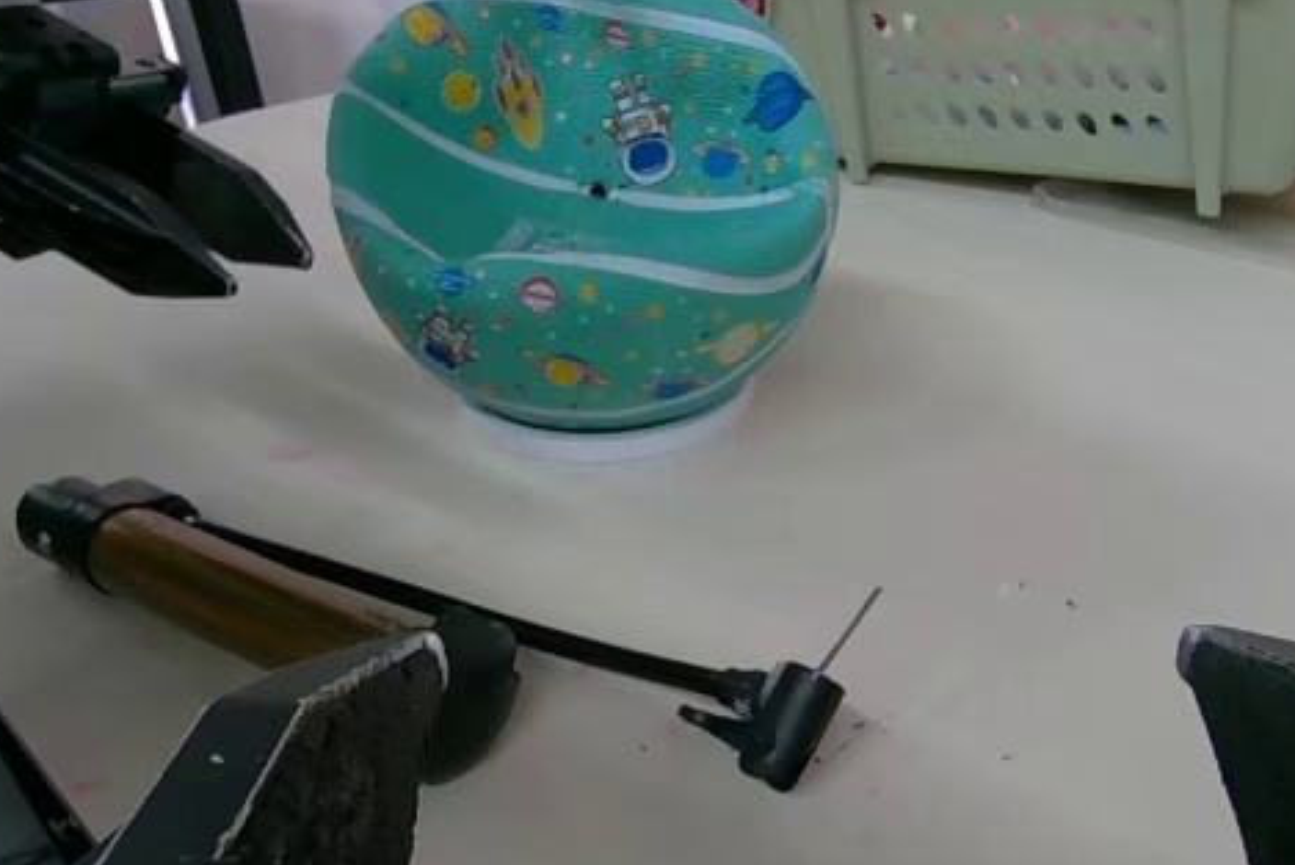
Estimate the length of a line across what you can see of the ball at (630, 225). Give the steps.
Actual size ≈ 17.0 cm
Endpoints: (387, 26), (778, 347)
Size in pixels = √((778 - 387)² + (347 - 26)²) = 506 px
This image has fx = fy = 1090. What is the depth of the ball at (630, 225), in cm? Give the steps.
Distance from the camera = focal length × actual size / size in pixels = 1090 × 17.0 / 506 = 36.6 cm
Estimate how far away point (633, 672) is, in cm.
30.7
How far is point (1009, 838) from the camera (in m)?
0.260
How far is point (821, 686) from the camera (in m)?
0.271
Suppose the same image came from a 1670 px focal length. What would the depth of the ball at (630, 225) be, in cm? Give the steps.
Distance from the camera = focal length × actual size / size in pixels = 1670 × 17.0 / 506 = 56.1 cm
